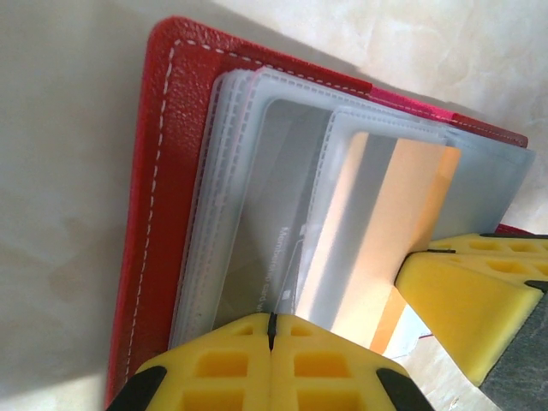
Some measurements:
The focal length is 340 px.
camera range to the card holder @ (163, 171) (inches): 2.6
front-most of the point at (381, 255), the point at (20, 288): point at (20, 288)
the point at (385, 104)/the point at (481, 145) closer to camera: point at (385, 104)
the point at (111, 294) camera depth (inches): 3.1
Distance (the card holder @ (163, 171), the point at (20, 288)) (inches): 1.5
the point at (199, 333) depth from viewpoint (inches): 3.1
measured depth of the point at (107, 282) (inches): 3.0
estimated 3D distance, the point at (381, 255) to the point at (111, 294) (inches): 3.1
